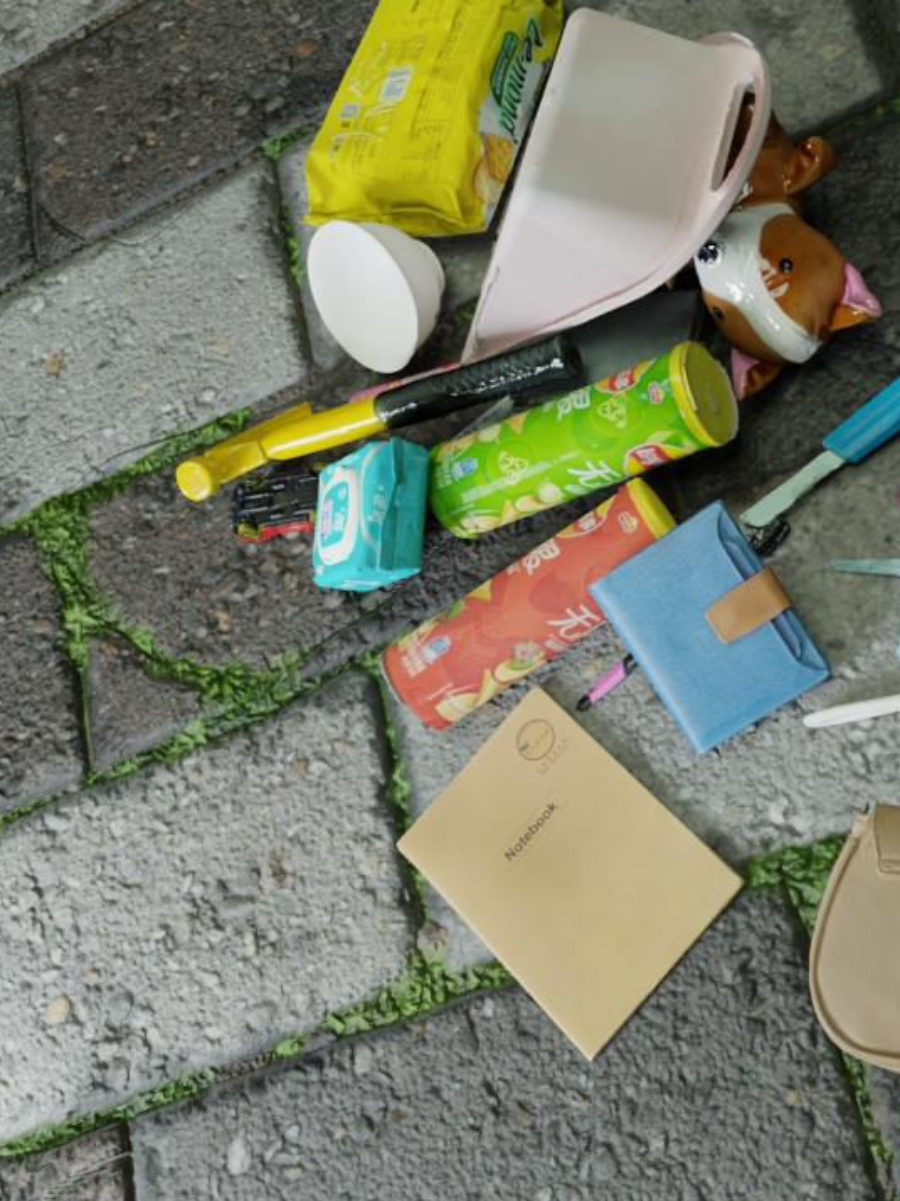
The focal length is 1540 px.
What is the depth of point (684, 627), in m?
0.954
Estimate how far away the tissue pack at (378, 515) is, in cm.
108.1
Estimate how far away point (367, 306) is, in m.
1.141
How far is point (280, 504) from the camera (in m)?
1.151
